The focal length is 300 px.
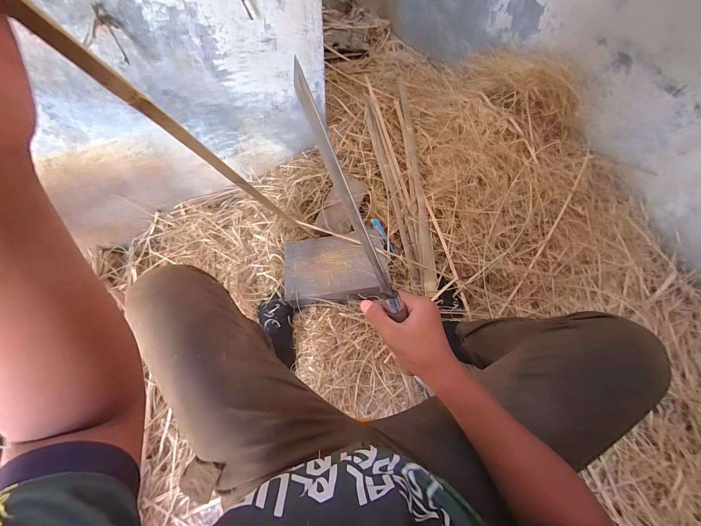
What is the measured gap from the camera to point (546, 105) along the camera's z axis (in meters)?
0.869

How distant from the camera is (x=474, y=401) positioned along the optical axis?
0.323m

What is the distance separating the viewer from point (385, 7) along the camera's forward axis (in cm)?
139.4

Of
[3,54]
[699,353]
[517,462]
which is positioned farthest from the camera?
[699,353]

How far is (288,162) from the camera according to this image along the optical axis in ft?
3.169

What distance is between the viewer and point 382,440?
43.8cm

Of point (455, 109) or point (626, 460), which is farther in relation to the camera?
point (455, 109)

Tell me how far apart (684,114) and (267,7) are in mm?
966

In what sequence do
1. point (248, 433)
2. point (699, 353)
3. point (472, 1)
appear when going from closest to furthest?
1. point (248, 433)
2. point (699, 353)
3. point (472, 1)

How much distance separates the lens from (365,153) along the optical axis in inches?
39.63

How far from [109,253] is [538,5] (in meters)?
1.456

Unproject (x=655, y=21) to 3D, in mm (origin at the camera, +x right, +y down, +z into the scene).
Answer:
(684, -542, 667)

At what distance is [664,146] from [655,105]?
106 mm

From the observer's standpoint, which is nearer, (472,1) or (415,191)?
(415,191)

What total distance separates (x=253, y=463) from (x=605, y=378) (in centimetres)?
46.0

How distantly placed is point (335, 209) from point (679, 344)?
93.1 centimetres

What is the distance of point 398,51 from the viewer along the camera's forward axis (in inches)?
52.36

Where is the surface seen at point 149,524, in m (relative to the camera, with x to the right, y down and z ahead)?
(-0.419, 0.546, 0.621)

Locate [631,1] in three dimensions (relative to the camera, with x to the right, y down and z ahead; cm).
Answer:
(65.0, -60.4, 68.8)

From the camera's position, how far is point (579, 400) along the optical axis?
0.374 metres

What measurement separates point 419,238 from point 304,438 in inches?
23.37

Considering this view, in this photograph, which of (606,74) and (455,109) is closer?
(606,74)

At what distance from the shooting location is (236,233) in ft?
3.006
